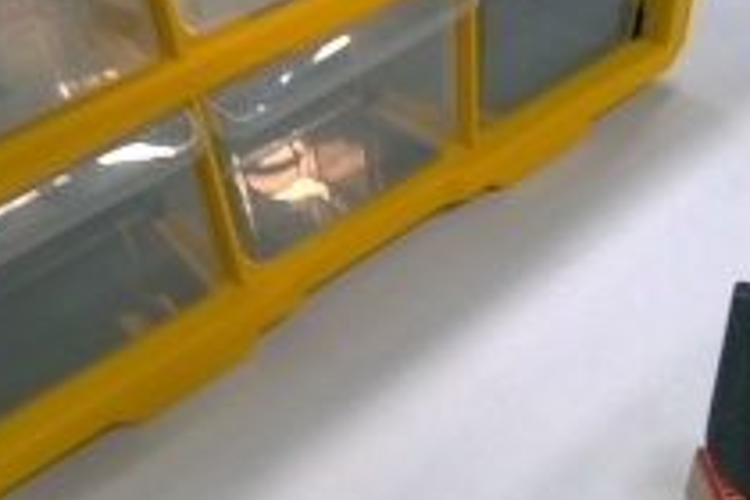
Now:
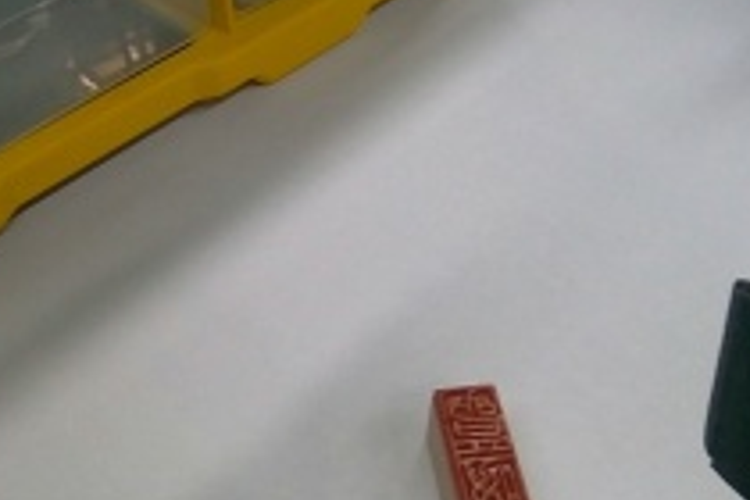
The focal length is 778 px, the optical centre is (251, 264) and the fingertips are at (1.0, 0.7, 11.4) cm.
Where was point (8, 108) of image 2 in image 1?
[303, 213]
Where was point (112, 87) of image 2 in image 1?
[381, 194]
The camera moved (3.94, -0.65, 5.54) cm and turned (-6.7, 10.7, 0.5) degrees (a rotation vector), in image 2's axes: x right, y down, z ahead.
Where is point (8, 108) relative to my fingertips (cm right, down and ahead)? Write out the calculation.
Same point in image 1: (303, 213)
Lens distortion: small
With the camera's turn undone = (303, 213) rotated by (6.7, -10.7, -0.5) degrees = (156, 120)
Parallax in x = 156 - 8 = 148 px
Pixels from centre = 156 - 251 = -95 px
Depth = (focal length · move right - pixels from centre · move ahead) / parallax = (778 · 3.94 - (-95) · 5.54) / 148 = (3065.32 - (-526.3)) / 148 = 3591.62 / 148 = 24.3 cm
Right of the camera = (x - centre x) · depth / focal length = (8 - 251) · 24.3 / 778 = -7.6 cm
Down from the camera = (y - centre y) · depth / focal length = (108 - 264) · 24.3 / 778 = -4.9 cm
From the fingertips = (right, down, depth) - fingertips = (-7.6, -4.9, 24.3) - (1.0, 0.7, 11.4) = (-8.6, -5.6, 12.9) cm
Is that point where the fingertips would close? no
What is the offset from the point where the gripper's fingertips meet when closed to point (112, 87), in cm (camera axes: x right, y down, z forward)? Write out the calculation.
Same point in image 1: (381, 194)
Lens distortion: small
With the camera's turn undone = (381, 194) rotated by (6.7, -10.7, -0.5) degrees = (234, 102)
Parallax in x = 234 - 112 = 122 px
Pixels from centre = 234 - 251 = -17 px
Depth = (focal length · move right - pixels from centre · move ahead) / parallax = (778 · 3.94 - (-17) · 5.54) / 122 = (3065.32 - (-94.18)) / 122 = 3159.5 / 122 = 25.9 cm
Right of the camera = (x - centre x) · depth / focal length = (112 - 251) · 25.9 / 778 = -4.6 cm
Down from the camera = (y - centre y) · depth / focal length = (87 - 264) · 25.9 / 778 = -5.9 cm
From the fingertips = (right, down, depth) - fingertips = (-4.6, -5.9, 25.9) - (1.0, 0.7, 11.4) = (-5.6, -6.6, 14.5) cm
Is that point where the fingertips would close? no
